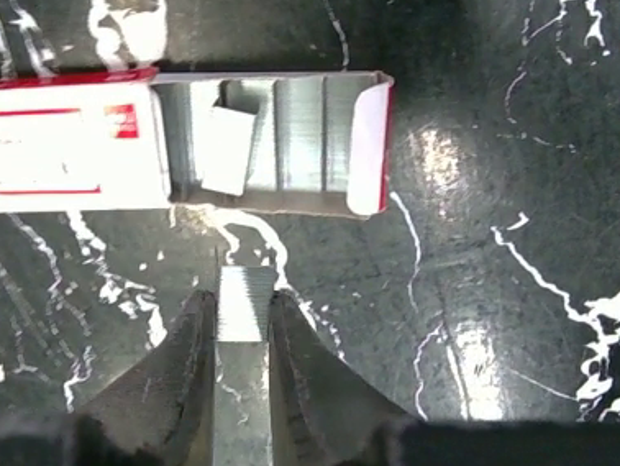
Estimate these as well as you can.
[INFO] true distance pixel (292, 30) to the red-and-white box near (158, 140): 4.7 centimeters
[INFO] depth of the red-and-white box near (158, 140): 17.7 centimeters
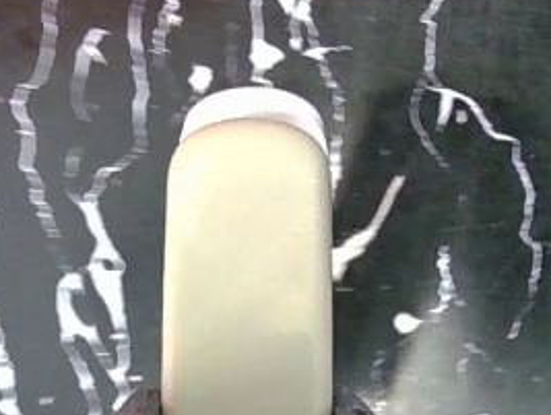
[INFO] true distance pixel (137, 203) to the cream stapler near (246, 221): 12.6 centimeters
[INFO] depth of the cream stapler near (246, 221): 13.0 centimeters
